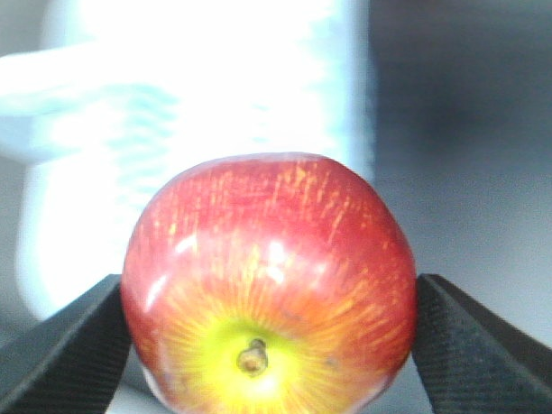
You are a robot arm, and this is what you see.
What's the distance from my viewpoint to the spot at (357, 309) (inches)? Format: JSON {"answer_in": 4.1}
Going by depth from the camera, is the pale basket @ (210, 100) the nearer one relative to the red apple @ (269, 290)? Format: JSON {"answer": false}
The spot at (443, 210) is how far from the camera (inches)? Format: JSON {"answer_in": 14.0}
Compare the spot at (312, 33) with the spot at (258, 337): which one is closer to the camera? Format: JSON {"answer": "spot at (258, 337)"}
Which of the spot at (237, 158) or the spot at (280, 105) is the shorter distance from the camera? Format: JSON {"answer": "spot at (237, 158)"}
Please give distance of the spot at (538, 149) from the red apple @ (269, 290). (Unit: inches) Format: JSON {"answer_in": 12.8}
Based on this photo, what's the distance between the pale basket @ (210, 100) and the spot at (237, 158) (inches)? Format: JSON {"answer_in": 10.5}
